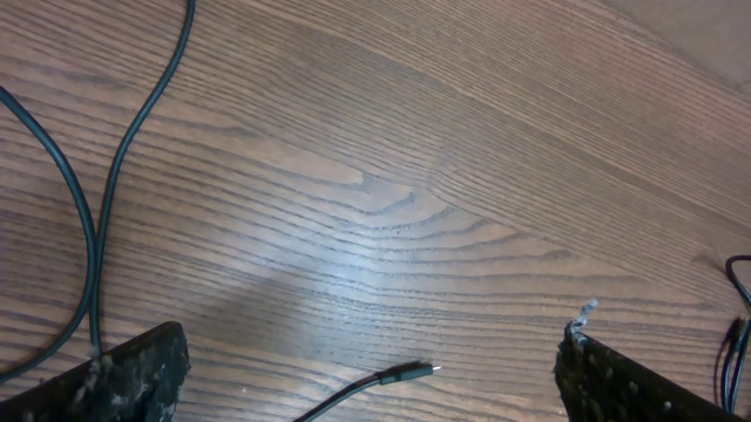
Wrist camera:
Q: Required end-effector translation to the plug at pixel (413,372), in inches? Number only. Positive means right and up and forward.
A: (1.0, -5.0, 4.1)
